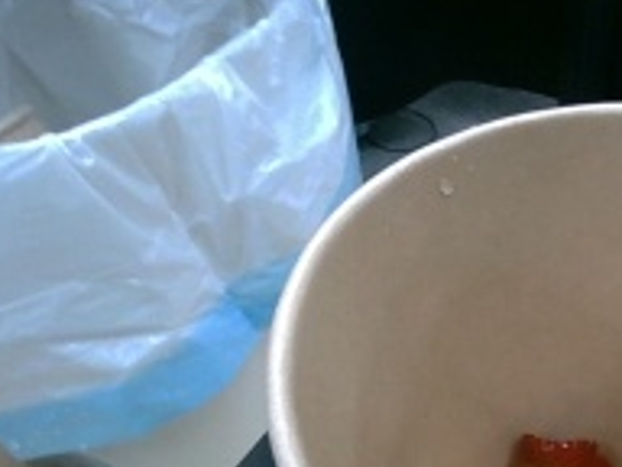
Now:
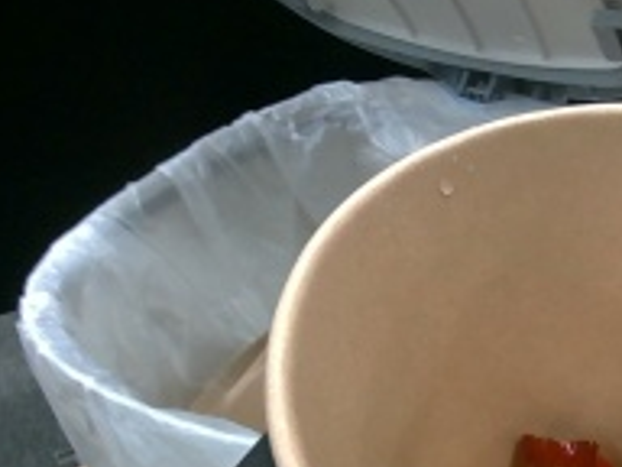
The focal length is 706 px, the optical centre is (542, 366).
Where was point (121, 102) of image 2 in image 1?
out of view
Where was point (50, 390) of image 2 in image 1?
out of view
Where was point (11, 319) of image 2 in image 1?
out of view
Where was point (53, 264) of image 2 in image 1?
out of view
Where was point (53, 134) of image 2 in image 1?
out of view
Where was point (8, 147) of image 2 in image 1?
out of view
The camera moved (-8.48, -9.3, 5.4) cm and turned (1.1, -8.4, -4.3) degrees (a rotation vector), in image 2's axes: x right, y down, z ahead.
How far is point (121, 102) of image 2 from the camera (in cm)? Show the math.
Same point in image 1: out of view, so can't triangulate
Estimated depth ≈ 114.9 cm
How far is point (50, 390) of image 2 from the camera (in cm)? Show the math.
Same point in image 1: out of view, so can't triangulate
Estimated depth ≈ 22.0 cm
